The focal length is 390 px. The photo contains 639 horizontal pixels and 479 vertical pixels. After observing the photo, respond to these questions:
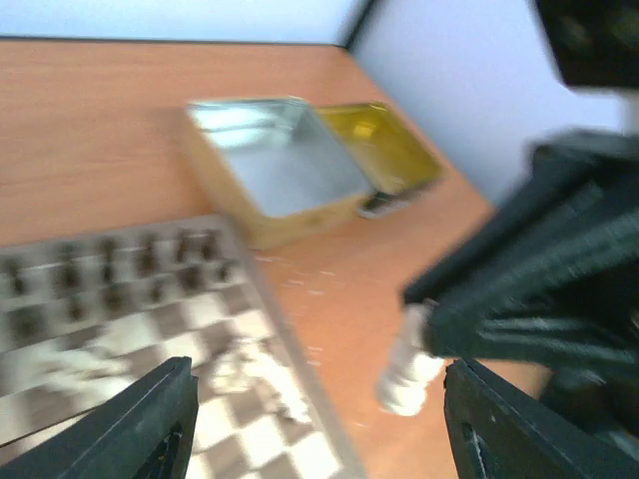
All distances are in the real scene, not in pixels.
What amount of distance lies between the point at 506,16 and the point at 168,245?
695 millimetres

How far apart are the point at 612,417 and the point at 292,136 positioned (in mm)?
530

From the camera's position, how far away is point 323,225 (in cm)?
48.7

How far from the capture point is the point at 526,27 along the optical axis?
663 mm

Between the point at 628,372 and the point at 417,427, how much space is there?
316 millimetres

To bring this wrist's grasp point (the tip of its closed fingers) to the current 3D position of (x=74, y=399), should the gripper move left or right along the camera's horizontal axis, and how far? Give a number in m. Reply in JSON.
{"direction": "left", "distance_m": 0.166}

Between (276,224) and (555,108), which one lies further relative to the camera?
(555,108)

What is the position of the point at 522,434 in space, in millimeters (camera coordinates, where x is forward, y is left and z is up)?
(64, -34, -32)

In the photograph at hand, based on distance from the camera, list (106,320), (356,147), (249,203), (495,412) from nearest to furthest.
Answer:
1. (495,412)
2. (106,320)
3. (249,203)
4. (356,147)

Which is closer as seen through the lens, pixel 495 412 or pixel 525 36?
pixel 495 412

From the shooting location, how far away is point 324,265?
1.527 ft

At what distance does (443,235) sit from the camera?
1.990ft

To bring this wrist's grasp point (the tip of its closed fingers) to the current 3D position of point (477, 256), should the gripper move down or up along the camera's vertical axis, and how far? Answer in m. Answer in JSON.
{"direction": "up", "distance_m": 0.030}

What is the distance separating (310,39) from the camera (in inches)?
32.04

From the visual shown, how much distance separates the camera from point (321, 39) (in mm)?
836

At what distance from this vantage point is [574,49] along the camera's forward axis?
0.411 ft

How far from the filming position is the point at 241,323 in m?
0.348

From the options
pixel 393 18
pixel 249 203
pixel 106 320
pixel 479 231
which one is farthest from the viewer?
pixel 393 18

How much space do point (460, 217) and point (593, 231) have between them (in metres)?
0.586

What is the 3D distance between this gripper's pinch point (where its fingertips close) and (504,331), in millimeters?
61

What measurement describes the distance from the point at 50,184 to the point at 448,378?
410mm

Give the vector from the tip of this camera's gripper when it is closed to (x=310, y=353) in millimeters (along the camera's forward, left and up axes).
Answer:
(294, 8, -78)

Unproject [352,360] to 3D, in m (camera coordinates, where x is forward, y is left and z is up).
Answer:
(0.406, -0.038, -0.125)

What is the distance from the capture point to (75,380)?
26.0 cm

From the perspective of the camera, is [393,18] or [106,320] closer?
[106,320]

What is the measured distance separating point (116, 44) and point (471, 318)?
60.4 centimetres

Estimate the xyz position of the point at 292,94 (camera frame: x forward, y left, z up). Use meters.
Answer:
(0.653, 0.041, 0.246)
